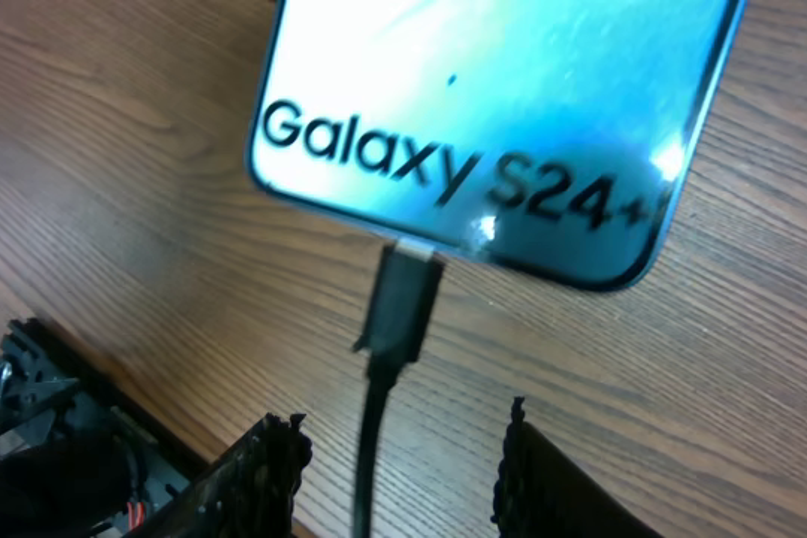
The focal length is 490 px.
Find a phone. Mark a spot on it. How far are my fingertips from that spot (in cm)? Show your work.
Where the fingertips would meet: pixel (404, 444), depth ~ 9.5 cm
Phone: pixel (474, 124), depth ~ 7.7 cm
Forward = object depth - fingertip depth = 7.7 - 9.5 = -1.8 cm
Right of the fingertips ~ 1.1 cm
Down from the fingertips ~ -5.7 cm
Total distance = sqrt(forward**2 + right**2 + down**2) = sqrt((-1.8)**2 + 1.1**2 + (-5.7)**2) = 6.1 cm
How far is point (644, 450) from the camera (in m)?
0.260
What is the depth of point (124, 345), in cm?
37.4
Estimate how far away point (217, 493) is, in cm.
6.4
